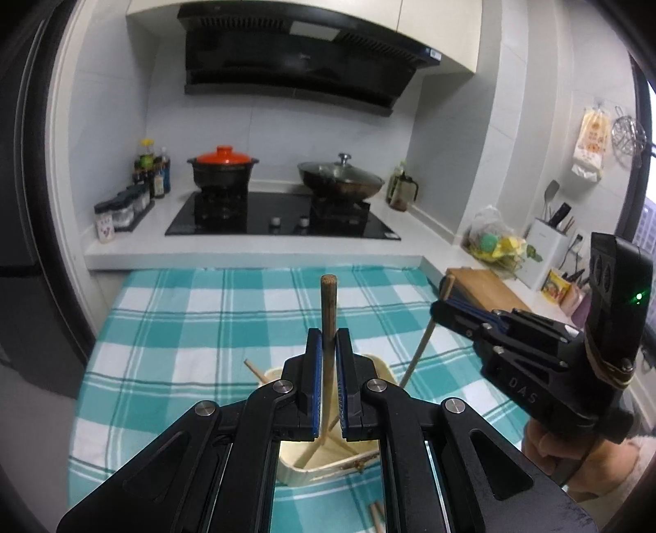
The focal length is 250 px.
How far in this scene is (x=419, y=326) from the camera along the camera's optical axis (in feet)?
1.835

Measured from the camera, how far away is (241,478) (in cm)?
3.9

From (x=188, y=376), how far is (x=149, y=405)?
0.295ft

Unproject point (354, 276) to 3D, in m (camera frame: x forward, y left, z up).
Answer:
(0.689, -0.078, -0.013)

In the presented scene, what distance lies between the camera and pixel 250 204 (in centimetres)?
86.9

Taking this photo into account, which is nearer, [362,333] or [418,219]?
[362,333]

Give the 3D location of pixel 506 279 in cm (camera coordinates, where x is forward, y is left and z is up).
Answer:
(74.3, -64.8, -3.0)

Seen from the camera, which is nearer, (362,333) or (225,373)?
(225,373)

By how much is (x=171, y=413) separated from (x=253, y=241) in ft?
1.559

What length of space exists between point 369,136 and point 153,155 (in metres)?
0.956

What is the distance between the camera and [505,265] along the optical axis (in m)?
0.787

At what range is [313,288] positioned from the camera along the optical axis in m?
0.617

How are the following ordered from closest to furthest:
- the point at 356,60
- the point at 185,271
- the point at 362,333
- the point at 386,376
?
the point at 386,376, the point at 362,333, the point at 185,271, the point at 356,60

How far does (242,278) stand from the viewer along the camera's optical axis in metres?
0.594

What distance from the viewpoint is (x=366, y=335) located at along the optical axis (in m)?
0.514

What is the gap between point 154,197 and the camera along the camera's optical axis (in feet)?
2.687

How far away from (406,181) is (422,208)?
150 mm

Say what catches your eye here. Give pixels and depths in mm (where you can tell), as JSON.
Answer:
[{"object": "teal-and-white checked cloth", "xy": [184, 328], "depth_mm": 430}, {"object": "cooktop stand sauce bottles", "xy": [153, 170], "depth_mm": 767}, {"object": "lidded wok", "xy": [340, 178], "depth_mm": 751}, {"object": "black range hood", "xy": [295, 53]}, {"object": "orange lid", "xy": [223, 158], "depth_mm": 693}, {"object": "black glass cooktop", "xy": [283, 215]}]
